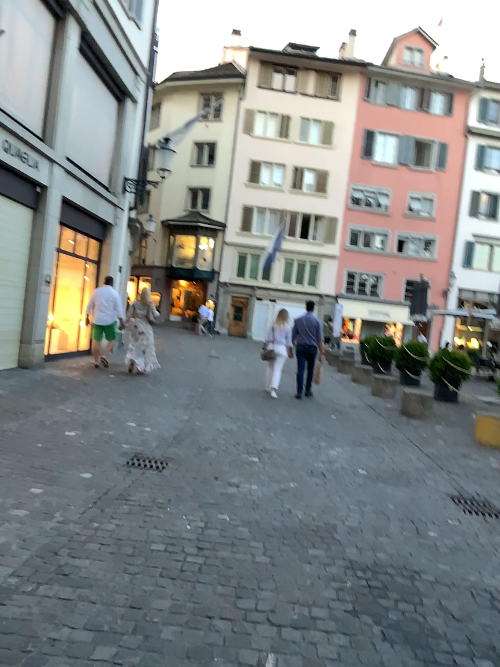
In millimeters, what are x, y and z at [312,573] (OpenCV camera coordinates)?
(348, 1353, 3027)

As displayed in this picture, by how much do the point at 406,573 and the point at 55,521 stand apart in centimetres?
212

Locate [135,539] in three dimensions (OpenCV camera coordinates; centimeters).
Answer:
(-66, 124, 323)

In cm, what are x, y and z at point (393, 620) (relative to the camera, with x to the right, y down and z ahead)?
(69, 140, 264)

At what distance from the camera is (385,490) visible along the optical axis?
4.92 meters

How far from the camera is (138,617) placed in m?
2.43

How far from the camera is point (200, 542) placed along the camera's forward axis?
3.28 metres

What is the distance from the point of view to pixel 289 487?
15.1 ft

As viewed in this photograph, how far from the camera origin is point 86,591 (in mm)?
2598

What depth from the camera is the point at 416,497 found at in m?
4.86

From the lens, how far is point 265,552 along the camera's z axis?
10.6 feet

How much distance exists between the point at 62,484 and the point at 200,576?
1652mm

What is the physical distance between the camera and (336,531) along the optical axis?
12.2ft

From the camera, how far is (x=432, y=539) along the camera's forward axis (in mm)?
3863
